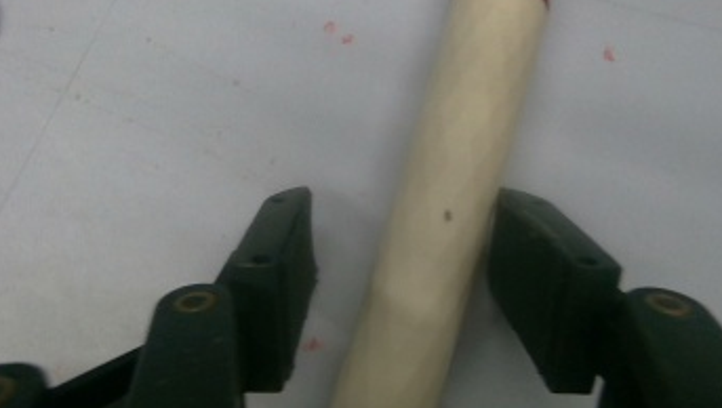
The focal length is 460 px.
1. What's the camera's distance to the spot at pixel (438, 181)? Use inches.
3.5 inches
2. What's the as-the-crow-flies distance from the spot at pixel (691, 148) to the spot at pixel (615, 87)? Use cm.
2.5 centimeters
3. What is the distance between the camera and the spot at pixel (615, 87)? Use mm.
123 millimeters
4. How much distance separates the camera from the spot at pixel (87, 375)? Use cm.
6.2 centimeters
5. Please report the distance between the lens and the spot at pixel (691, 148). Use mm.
118 millimeters
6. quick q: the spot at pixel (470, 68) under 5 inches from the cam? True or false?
true
